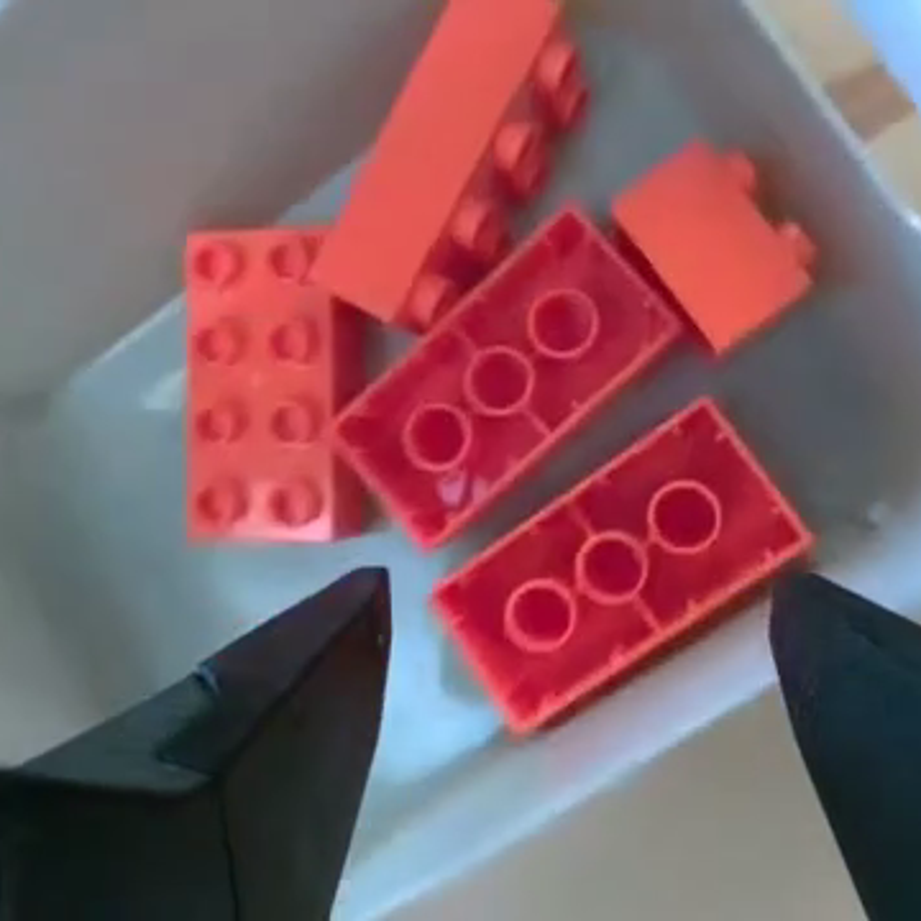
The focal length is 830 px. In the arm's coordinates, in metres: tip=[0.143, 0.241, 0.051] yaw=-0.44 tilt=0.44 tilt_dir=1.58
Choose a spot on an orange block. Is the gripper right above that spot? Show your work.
Orange block: at (272, 359)
Going straight down, the gripper lands at: (624, 584)
Error right in the picture ≈ -0.071 m
Error up in the picture ≈ 0.044 m
Picture right, in the arm's axes = (cos(yaw), sin(yaw)) = (cos(-0.44), sin(-0.44)) = (0.905, -0.426)
Picture up, in the arm's axes = (-sin(yaw), cos(yaw)) = (0.426, 0.905)
Move = error right × picture right + error up × picture up = -0.071 × (0.905, -0.426) + 0.044 × (0.426, 0.905) = (-0.046, 0.070) m
Goal = tip + move = (0.143, 0.241) + (-0.046, 0.070) = (0.097, 0.311) m
Distance to move = √((-0.046)² + 0.070²) = 0.084 m
Lined up (within 0.02 m)? 0.084 ≥ 0.02, so no
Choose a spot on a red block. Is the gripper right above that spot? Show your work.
Red block: at (676, 528)
Going straight down, the gripper lands at: (624, 584)
Error right in the picture ≈ 0.009 m
Error up in the picture ≈ 0.011 m
Picture right, in the arm's axes = (cos(yaw), sin(yaw)) = (cos(-0.44), sin(-0.44)) = (0.905, -0.426)
Picture up, in the arm's axes = (-sin(yaw), cos(yaw)) = (0.426, 0.905)
Move = error right × picture right + error up × picture up = 0.009 × (0.905, -0.426) + 0.011 × (0.426, 0.905) = (0.013, 0.006) m
Goal = tip + move = (0.143, 0.241) + (0.013, 0.006) = (0.156, 0.247) m
Distance to move = √(0.013² + 0.006²) = 0.014 m
Lined up (within 0.02 m)? 0.014 < 0.02, so yes
